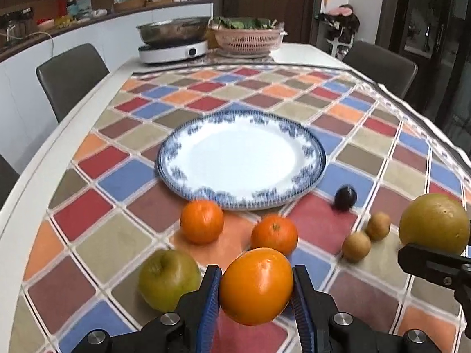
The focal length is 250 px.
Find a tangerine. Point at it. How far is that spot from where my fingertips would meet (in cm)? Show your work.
Where the fingertips would meet: at (255, 274), depth ≈ 13.1 cm
Tangerine: at (257, 282), depth ≈ 9.9 cm
Ahead = object depth - fingertip depth = 9.9 - 13.1 = -3.2 cm
Right of the fingertips ≈ 0.1 cm
Down from the fingertips ≈ -0.5 cm
Total distance = √(ahead² + right² + down²) = √((-3.2)² + 0.1² + (-0.5)²) = 3.2 cm
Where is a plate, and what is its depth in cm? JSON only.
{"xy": [248, 160], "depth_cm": 31.8}
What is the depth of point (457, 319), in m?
0.172
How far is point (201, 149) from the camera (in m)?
0.329
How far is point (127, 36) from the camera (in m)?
1.390
